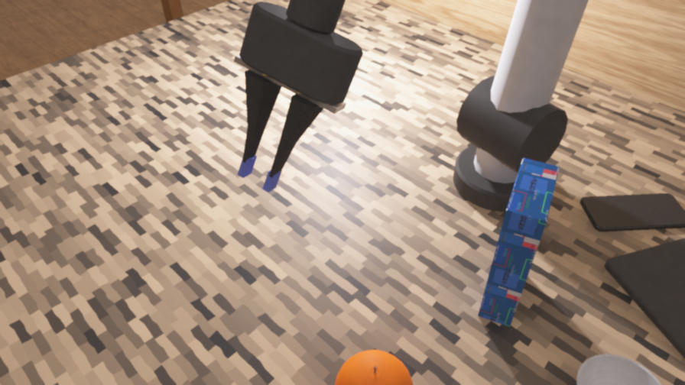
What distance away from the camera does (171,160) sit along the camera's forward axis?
2.870 ft

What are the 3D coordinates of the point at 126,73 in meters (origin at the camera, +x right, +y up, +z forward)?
(-0.453, 0.250, 1.095)

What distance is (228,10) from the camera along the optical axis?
1331 millimetres

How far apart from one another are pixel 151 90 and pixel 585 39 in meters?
0.864

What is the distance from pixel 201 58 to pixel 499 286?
83.7cm

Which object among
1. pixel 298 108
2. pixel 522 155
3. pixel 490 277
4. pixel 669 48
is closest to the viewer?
pixel 298 108

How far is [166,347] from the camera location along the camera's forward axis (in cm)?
61.1

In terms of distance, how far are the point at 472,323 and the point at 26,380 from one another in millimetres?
514

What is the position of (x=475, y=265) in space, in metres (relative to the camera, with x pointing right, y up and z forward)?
(0.177, -0.097, 0.695)

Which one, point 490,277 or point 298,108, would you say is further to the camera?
point 490,277

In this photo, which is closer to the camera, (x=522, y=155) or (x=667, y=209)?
(x=522, y=155)

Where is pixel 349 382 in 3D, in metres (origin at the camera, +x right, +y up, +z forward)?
(0.007, -0.183, 0.503)

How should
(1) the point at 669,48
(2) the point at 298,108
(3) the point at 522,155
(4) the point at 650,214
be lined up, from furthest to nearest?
(1) the point at 669,48 > (4) the point at 650,214 > (3) the point at 522,155 > (2) the point at 298,108

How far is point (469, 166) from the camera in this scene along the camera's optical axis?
79.4 centimetres

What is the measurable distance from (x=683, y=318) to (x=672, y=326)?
2.0cm

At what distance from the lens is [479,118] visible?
0.721 m

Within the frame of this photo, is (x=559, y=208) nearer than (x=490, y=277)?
No

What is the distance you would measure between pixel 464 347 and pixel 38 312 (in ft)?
1.716

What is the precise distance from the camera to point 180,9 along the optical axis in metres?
2.579

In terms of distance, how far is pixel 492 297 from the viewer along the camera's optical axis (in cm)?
60.3

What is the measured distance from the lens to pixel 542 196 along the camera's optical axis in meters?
0.530

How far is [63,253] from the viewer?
0.722m

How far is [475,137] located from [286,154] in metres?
0.355
